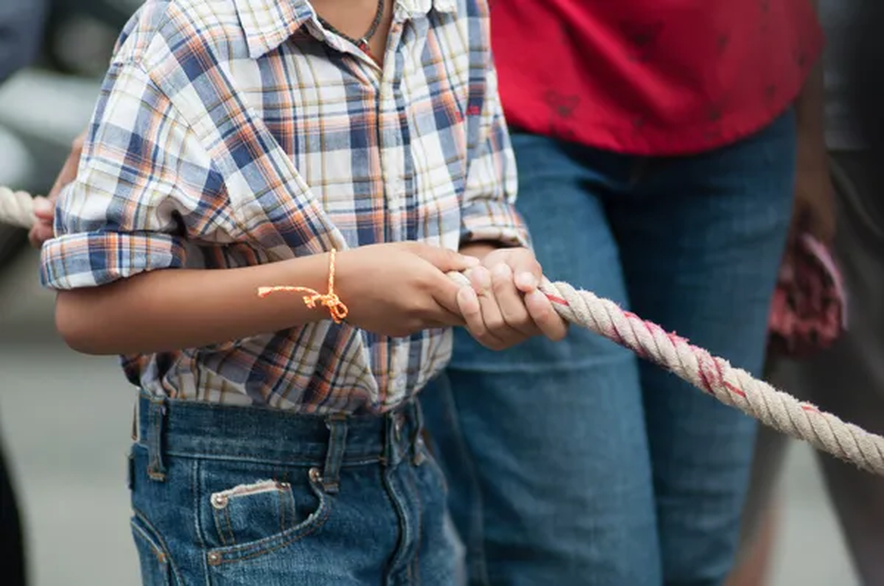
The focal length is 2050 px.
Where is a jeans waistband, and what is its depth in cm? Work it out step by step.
Position in the image: (273, 436)
Endpoints: (137, 430), (420, 439)
Span in the image = sqrt((420 - 137)^2 + (439 - 430)^2) = 283 px
True span: about 21.7 cm
Depth = focal length * true span / span in the image = 2050 * 21.7 / 283 = 157.2 cm
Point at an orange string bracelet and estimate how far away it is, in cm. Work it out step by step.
Position in the image: (316, 295)
Endpoints: (260, 287), (345, 305)
Span in the image = sqrt((345 - 260)^2 + (305 - 287)^2) = 87 px
True span: about 6.2 cm
Depth = focal length * true span / span in the image = 2050 * 6.2 / 87 = 146.1 cm
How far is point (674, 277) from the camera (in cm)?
191.0
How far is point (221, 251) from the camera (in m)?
1.539
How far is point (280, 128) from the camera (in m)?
1.495
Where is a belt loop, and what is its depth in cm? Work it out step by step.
Position in the image: (155, 438)
Endpoints: (155, 396), (156, 480)
Span in the image = sqrt((156 - 155)^2 + (480 - 396)^2) = 84 px
True span: about 6.4 cm
Depth = focal length * true span / span in the image = 2050 * 6.4 / 84 = 156.2 cm
